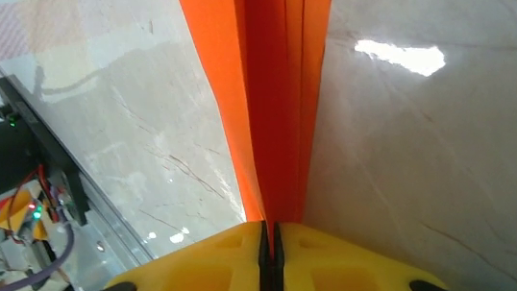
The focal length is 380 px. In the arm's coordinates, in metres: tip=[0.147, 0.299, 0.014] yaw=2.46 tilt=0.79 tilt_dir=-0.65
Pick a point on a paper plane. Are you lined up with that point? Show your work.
Paper plane: pixel (270, 60)
Spot straight below the gripper: (291, 225)
Gap right in the picture ≈ -0.003 m
Gap up in the picture ≈ 0.045 m
Picture right, in the arm's axes = (cos(yaw), sin(yaw)) = (cos(2.46), sin(2.46)) = (-0.777, 0.630)
Picture up, in the arm's axes = (-sin(yaw), cos(yaw)) = (-0.630, -0.777)
Move = gap right × picture right + gap up × picture up = -0.003 × (-0.777, 0.630) + 0.045 × (-0.630, -0.777) = (-0.026, -0.037) m
Goal = tip + move = (0.147, 0.299) + (-0.026, -0.037) = (0.121, 0.262) m
Distance to move = √((-0.026)² + (-0.037)²) = 0.045 m
Lined up (within 0.02 m)? 0.045 ≥ 0.02, so no
